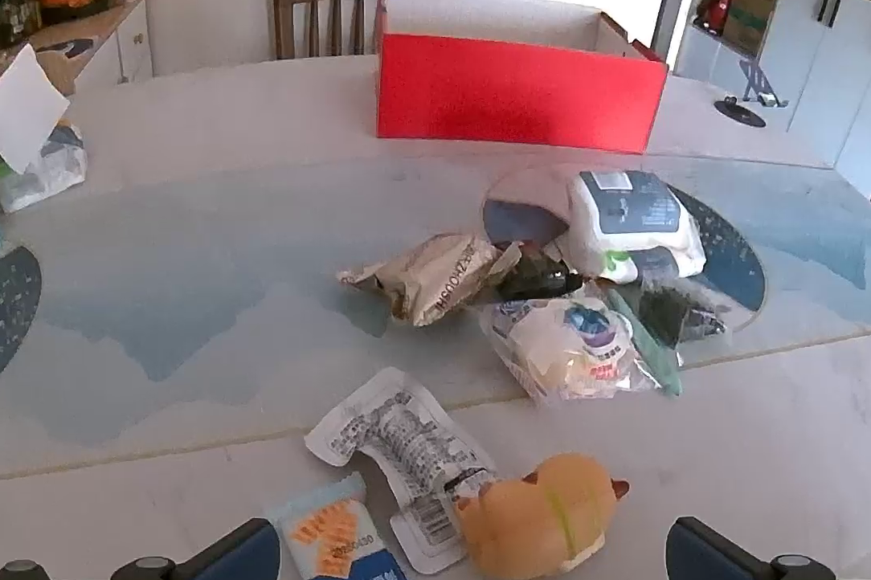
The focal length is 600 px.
Query: What is the distance between the camera and the open red box? (Unit: metres) Answer in JSON.
Result: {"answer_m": 0.516}
Query: Along the viewing direction, how far away is the white printed sachet? (Unit: metres) Answer in JSON.
Result: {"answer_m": 0.288}
Query: Estimate the orange animal-shaped toy's real width, not how big it looks in the image. (Unit: metres) Answer in JSON.
Result: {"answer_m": 0.045}
Query: closer to camera: the gold wrapper or the orange animal-shaped toy? Answer in JSON.
Result: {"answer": "orange animal-shaped toy"}
Query: At what distance from the camera does the blue-and-white snack packet appear? (Unit: metres) Answer in JSON.
Result: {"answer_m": 0.244}
